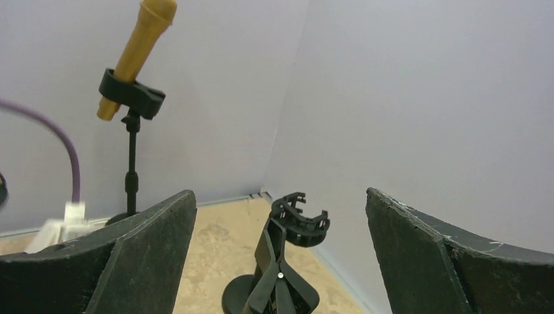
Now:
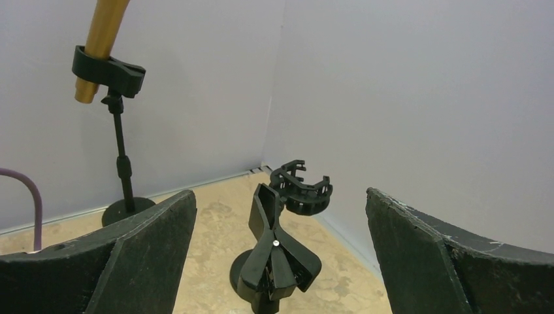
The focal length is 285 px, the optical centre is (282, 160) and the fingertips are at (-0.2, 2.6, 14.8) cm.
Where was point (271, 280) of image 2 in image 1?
[273, 309]
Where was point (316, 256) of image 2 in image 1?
[315, 290]
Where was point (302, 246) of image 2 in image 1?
[302, 279]
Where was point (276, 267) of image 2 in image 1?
[279, 298]
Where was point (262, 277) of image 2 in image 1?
[266, 305]
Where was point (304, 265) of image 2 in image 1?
[304, 298]
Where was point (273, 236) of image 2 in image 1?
[278, 268]
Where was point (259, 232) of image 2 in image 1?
[265, 263]
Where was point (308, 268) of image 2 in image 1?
[308, 301]
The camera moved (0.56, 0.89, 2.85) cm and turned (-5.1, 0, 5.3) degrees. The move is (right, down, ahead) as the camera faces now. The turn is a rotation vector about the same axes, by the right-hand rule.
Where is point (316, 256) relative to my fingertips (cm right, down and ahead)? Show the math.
Match in image 1: (315, 290)
Lens distortion: small
With the camera's turn undone = (315, 290) rotated by (5.1, 0, -5.3) degrees = (324, 257)
Parallax in x = 324 - 316 = 8 px, too small to triangulate
Estimated depth ≈ 18.1 cm
Right of the camera = (x - centre x) * depth / focal length = (316 - 282) * 18.1 / 285 = 2.2 cm
Down from the camera = (y - centre y) * depth / focal length = (256 - 160) * 18.1 / 285 = 6.1 cm
Offset = (right, down, depth) - fingertips = (2.2, 6.1, 18.1) - (-0.2, 2.6, 14.8) = (2.4, 3.5, 3.3) cm
Is that point where the fingertips would close? no
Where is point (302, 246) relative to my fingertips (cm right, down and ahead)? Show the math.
Match in image 1: (302, 279)
Lens distortion: small
With the camera's turn undone = (302, 279) rotated by (5.1, 0, -5.3) degrees = (311, 248)
Parallax in x = 311 - 302 = 9 px, too small to triangulate
Estimated depth ≈ 18.5 cm
Right of the camera = (x - centre x) * depth / focal length = (302 - 282) * 18.5 / 285 = 1.3 cm
Down from the camera = (y - centre y) * depth / focal length = (246 - 160) * 18.5 / 285 = 5.6 cm
Offset = (right, down, depth) - fingertips = (1.3, 5.6, 18.5) - (-0.2, 2.6, 14.8) = (1.5, 3.0, 3.7) cm
Is that point where the fingertips would close? no
